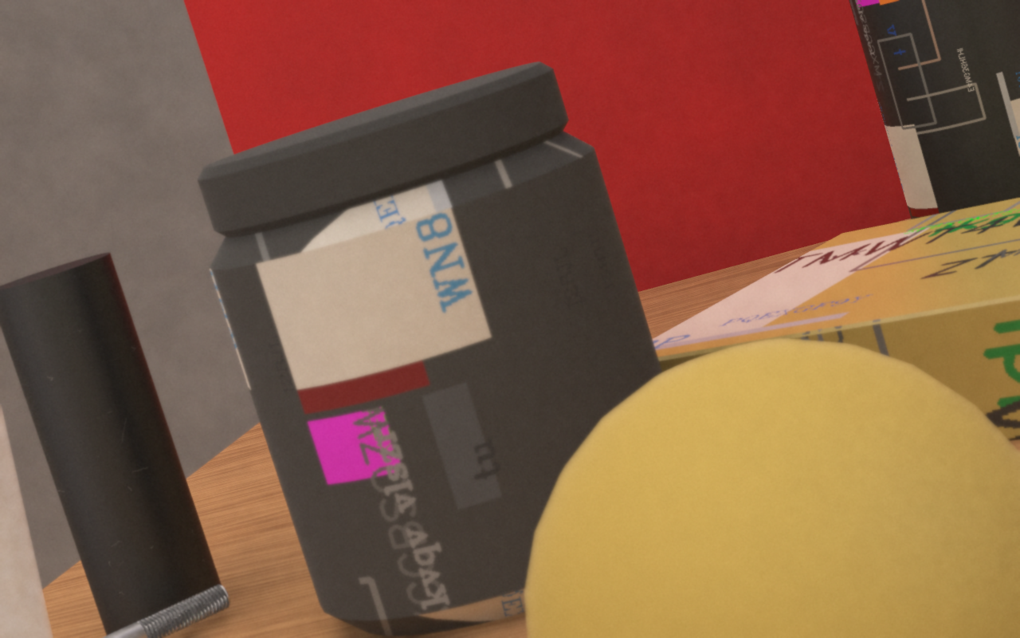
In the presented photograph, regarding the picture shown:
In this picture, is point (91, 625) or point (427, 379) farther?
point (91, 625)

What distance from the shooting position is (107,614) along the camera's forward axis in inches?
21.29

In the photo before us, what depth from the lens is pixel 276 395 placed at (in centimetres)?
45.9

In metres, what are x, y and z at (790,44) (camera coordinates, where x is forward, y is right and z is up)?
(0.827, 0.100, 0.098)

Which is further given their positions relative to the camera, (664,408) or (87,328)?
(87,328)

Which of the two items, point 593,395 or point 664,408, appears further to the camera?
point 593,395

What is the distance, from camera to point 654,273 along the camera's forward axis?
855 millimetres

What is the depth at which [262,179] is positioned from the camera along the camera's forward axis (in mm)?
447

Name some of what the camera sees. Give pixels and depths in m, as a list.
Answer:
- jar [427, 337]: 0.441 m

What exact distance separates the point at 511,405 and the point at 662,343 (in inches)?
3.69

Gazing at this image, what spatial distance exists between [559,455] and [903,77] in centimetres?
22.0

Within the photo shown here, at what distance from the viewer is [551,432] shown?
448mm

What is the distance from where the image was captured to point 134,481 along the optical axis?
1.747ft

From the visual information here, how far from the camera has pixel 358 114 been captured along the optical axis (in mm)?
501

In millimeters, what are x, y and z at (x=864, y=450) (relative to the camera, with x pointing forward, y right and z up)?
(260, 40, -15)

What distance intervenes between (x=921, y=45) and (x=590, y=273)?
0.20m

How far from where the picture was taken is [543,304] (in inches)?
17.61
